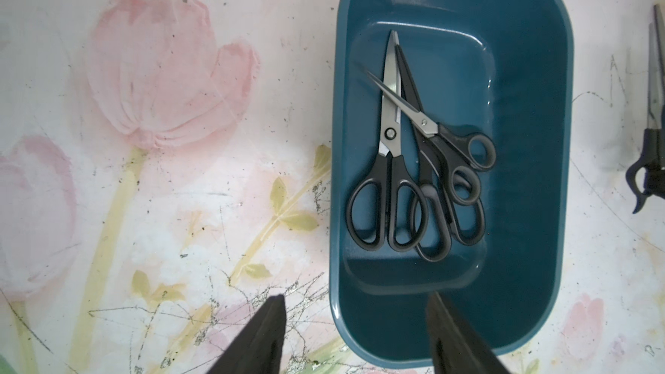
The TCP must translate sideways to align with the slim black scissors at (387, 175), by 1 inch to the right.
The slim black scissors at (387, 175) lies ahead of the gripper tips, along the gripper axis, by 5 inches.
